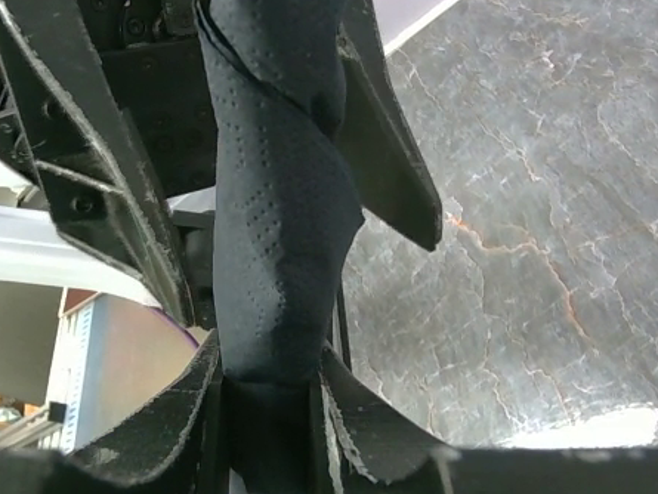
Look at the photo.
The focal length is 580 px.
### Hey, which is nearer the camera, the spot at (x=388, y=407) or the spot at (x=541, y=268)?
spot at (x=388, y=407)

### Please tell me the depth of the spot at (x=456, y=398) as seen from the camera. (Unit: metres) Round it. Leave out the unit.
0.41

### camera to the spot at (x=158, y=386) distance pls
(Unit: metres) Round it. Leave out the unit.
0.68

